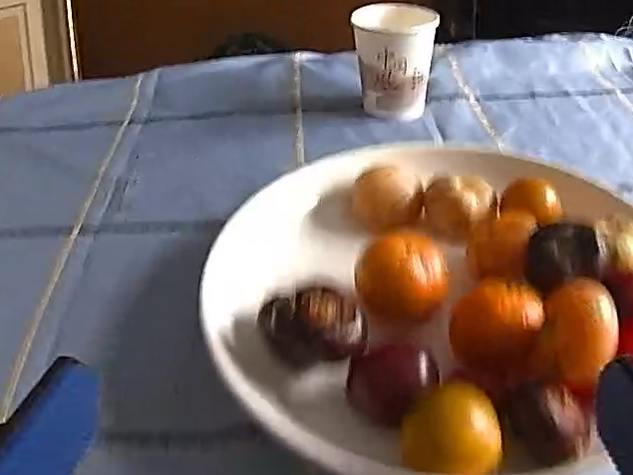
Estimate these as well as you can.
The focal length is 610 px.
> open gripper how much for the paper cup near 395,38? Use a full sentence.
To grasp the paper cup near 395,38, the gripper must open about 6.1 cm.
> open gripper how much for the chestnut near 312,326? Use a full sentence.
To grasp the chestnut near 312,326, the gripper must open about 4.5 cm.
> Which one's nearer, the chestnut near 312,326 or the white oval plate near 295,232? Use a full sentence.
The chestnut near 312,326 and the white oval plate near 295,232 differ in depth, and the closer of them is the chestnut.
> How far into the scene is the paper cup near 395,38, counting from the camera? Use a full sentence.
Relative to the camera, the paper cup near 395,38 sits at a depth of 47.3 cm.
